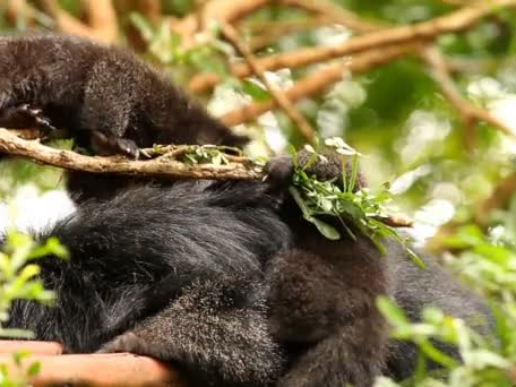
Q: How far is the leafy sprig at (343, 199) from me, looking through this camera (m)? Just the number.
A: 1.475
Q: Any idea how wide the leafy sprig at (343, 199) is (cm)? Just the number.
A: 8.5
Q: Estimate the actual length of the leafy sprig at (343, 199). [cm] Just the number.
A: 17.0
